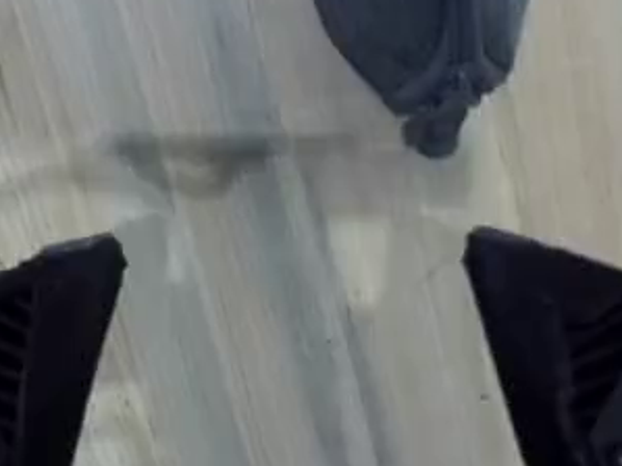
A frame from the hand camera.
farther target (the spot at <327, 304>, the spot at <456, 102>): spot at <327, 304>
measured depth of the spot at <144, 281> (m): 0.327
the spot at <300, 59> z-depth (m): 0.315
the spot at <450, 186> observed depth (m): 0.335
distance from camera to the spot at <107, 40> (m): 0.304
